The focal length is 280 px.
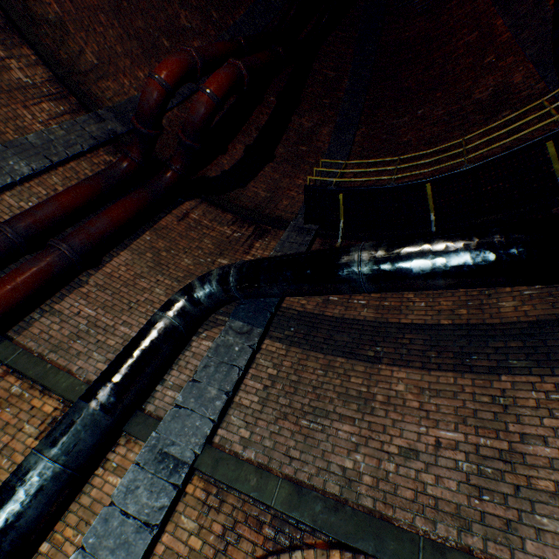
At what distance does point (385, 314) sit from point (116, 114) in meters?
7.79

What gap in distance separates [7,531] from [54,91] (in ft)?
26.1

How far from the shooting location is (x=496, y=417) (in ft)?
9.39

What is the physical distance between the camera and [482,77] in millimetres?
7047

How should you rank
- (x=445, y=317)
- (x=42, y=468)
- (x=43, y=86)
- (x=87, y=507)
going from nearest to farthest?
(x=42, y=468) → (x=87, y=507) → (x=445, y=317) → (x=43, y=86)

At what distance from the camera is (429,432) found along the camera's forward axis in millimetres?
3037

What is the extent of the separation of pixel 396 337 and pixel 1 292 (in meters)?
5.60

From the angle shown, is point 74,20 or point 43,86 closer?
point 43,86

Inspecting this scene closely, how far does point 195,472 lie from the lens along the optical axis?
338cm

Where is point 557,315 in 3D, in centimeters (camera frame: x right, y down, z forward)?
(325, 42, 327)

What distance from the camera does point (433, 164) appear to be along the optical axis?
22.9 feet

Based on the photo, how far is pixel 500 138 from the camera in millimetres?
6219

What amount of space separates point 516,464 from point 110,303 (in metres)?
5.81

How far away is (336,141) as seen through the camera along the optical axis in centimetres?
838

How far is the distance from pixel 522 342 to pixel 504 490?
5.32 ft

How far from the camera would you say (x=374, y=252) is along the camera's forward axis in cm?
312

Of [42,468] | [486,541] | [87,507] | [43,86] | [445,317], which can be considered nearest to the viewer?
[486,541]

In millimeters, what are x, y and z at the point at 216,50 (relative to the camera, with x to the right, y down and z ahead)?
(-1366, -4944, 6027)

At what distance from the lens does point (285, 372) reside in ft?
13.7

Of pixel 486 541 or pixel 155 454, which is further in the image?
pixel 155 454

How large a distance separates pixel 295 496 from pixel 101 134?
26.2 feet

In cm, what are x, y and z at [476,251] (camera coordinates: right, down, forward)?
(181, -25, 257)

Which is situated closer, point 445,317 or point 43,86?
point 445,317
